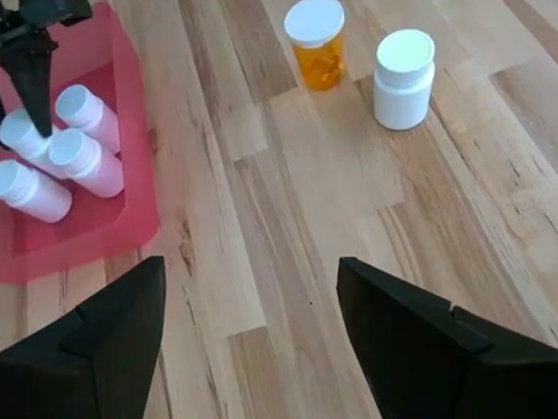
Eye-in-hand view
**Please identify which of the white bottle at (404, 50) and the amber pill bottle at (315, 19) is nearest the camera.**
The white bottle, by the look of it.

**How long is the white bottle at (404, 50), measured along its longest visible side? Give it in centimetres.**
Estimated 7 cm.

